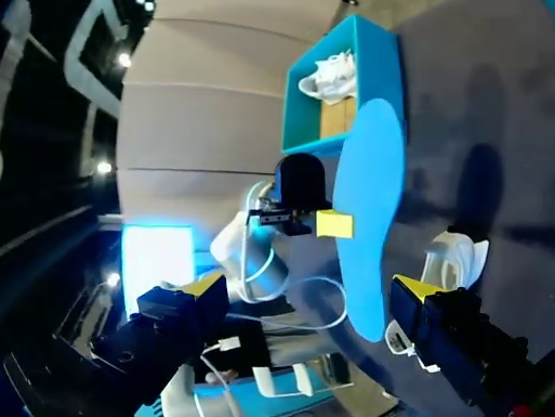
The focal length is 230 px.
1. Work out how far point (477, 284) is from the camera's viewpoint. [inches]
10.3
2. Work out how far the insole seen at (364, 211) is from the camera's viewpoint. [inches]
7.7
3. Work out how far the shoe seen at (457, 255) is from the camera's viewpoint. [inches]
9.4
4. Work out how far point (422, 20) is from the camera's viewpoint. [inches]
12.0
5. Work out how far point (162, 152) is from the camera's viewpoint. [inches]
64.4
